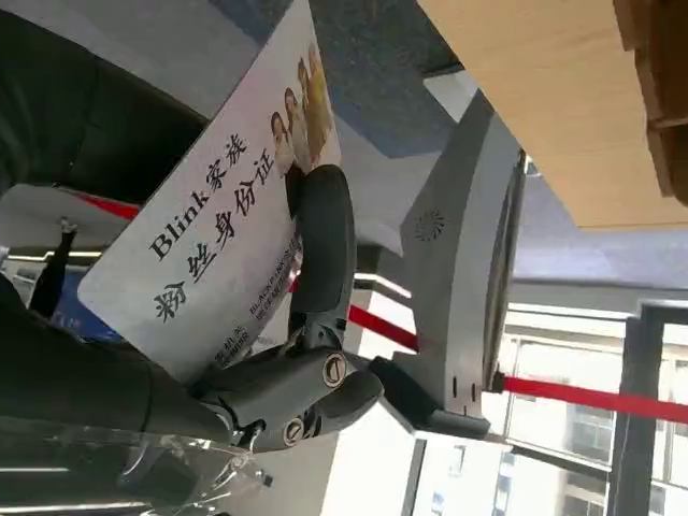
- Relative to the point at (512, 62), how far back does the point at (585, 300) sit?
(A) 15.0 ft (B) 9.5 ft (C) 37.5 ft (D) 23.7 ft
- B
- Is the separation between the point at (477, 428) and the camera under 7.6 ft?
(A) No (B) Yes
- B
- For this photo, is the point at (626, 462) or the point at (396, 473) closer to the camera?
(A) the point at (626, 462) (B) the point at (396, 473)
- A
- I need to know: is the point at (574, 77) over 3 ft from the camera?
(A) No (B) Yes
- A
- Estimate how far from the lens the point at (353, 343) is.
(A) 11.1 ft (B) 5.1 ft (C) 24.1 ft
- A
